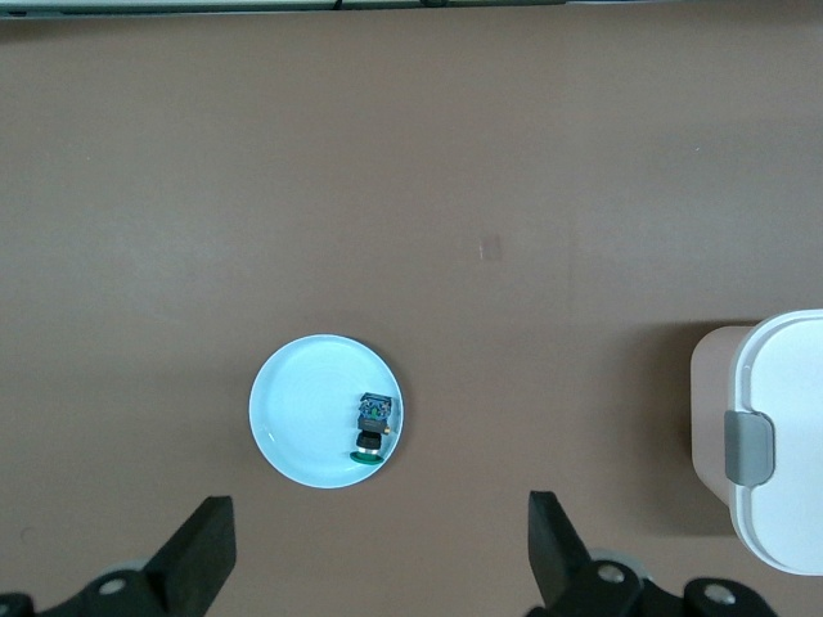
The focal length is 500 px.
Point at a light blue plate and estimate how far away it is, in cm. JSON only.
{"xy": [310, 386], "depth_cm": 60.3}
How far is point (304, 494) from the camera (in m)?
0.612
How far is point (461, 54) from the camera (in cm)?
58.1
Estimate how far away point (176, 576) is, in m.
0.115
